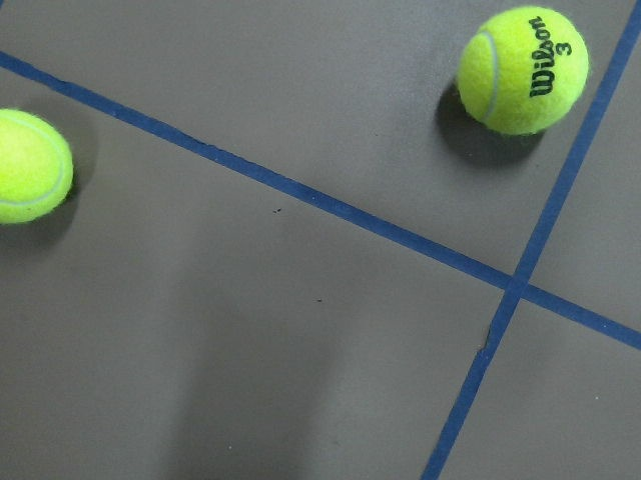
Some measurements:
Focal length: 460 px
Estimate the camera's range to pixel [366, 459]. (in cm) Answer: 29.6
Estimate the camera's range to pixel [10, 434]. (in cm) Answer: 31.2
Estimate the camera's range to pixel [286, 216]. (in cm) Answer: 30.4
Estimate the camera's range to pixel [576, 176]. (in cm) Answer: 29.2
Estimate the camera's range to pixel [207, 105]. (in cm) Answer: 30.9
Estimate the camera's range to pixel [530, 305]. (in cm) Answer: 29.2
